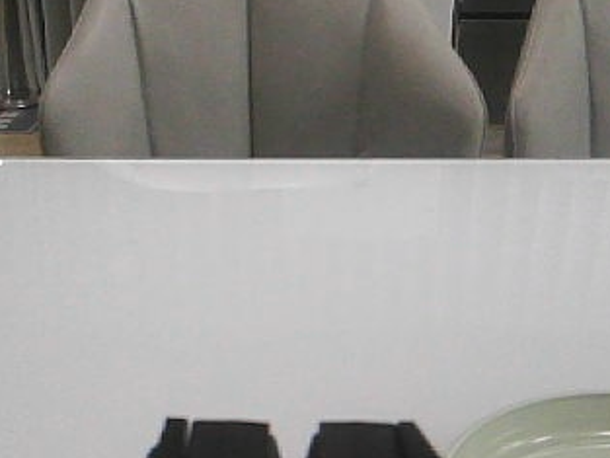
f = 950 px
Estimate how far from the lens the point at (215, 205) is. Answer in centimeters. 76.5
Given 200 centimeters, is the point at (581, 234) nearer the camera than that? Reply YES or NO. YES.
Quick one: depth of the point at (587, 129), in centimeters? 114.8
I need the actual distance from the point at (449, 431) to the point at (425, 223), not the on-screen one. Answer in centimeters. 29.0
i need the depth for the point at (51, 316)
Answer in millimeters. 578
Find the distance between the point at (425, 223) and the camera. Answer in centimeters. 73.5
